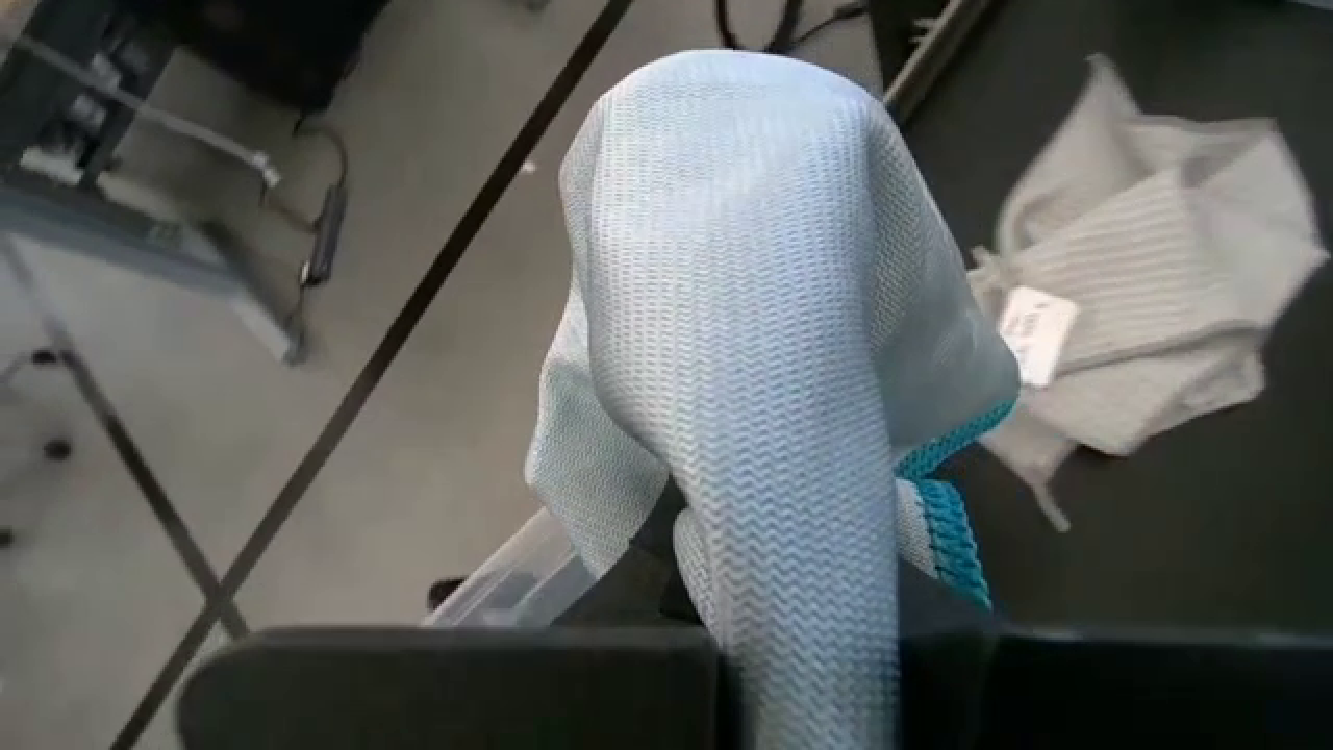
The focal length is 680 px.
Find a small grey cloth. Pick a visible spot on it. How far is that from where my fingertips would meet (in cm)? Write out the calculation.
Where the fingertips would meet: at (734, 499), depth ≈ 11.0 cm
Small grey cloth: at (1159, 228), depth ≈ 35.0 cm
Forward = object depth - fingertip depth = 35.0 - 11.0 = 24.0 cm
Right of the fingertips ≈ 24.5 cm
Down from the fingertips ≈ -10.0 cm
Total distance = sqrt(forward^2 + right^2 + down^2) = sqrt(24.0^2 + 24.5^2 + (-10.0)^2) = 35.7 cm
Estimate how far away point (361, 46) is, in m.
2.085
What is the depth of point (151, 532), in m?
2.061
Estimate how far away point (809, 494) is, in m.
0.063
